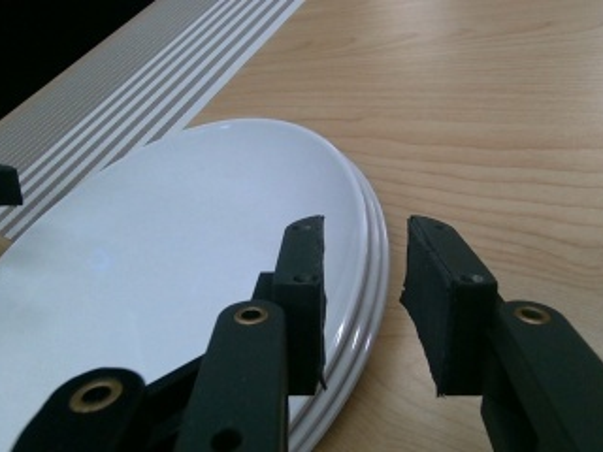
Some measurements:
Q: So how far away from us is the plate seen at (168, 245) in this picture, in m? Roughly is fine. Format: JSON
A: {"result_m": 0.21}
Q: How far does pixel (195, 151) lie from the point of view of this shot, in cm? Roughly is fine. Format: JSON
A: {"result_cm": 24}
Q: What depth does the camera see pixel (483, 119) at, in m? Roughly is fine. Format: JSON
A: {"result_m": 0.20}
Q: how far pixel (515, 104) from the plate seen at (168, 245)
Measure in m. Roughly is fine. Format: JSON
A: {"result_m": 0.19}
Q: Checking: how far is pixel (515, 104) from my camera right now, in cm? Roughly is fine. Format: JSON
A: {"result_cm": 20}
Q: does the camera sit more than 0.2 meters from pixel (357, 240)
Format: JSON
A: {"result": false}
